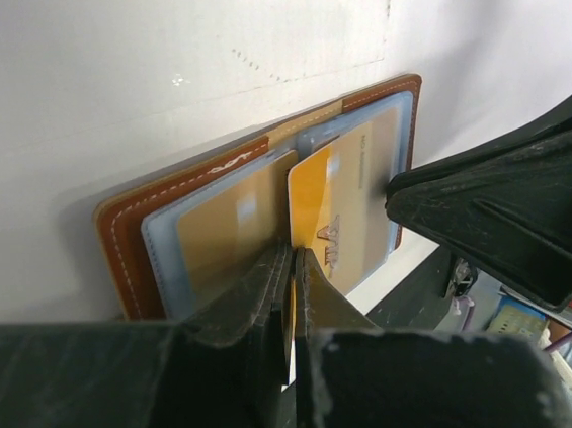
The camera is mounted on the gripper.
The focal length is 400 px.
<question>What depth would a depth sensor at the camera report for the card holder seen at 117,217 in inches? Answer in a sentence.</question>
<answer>That's 3.8 inches.</answer>
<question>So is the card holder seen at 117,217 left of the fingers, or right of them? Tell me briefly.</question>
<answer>Left, I think.</answer>
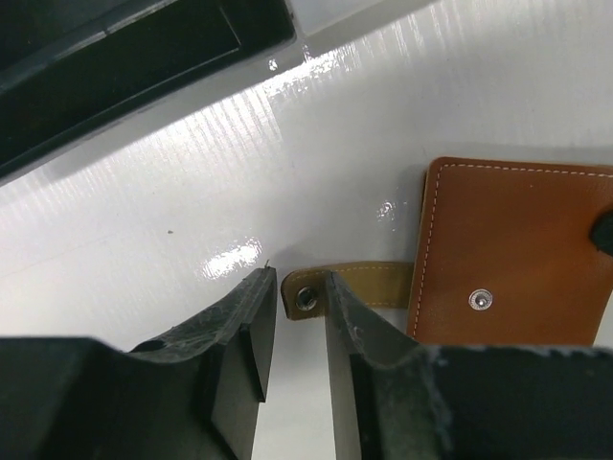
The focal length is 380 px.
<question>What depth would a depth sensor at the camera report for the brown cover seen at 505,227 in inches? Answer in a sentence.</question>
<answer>That's 5.4 inches.</answer>
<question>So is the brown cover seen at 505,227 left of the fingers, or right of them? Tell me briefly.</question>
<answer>Right, I think.</answer>
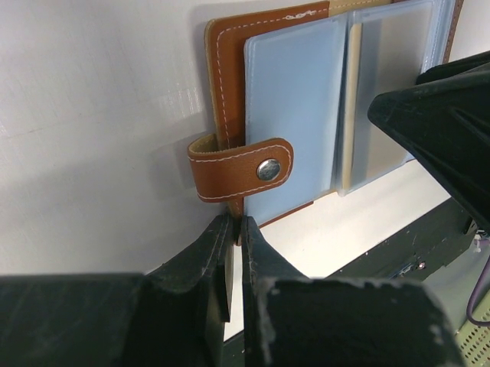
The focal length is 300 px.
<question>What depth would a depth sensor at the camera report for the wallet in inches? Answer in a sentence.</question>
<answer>That's 4.7 inches.</answer>
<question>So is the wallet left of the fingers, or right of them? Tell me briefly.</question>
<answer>Right, I think.</answer>
